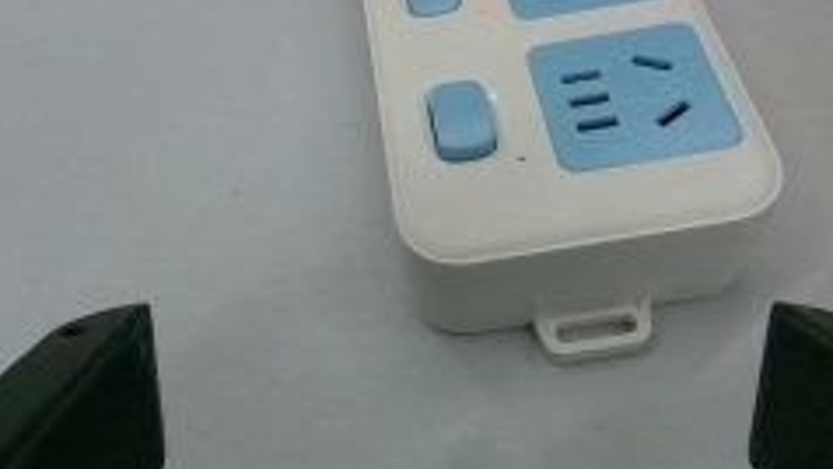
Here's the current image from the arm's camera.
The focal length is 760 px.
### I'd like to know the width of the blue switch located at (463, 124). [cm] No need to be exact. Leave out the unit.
1

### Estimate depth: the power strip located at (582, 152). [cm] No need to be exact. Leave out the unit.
14

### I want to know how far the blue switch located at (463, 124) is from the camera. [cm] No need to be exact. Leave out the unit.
15

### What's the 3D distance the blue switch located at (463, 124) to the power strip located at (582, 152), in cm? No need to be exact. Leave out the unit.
2

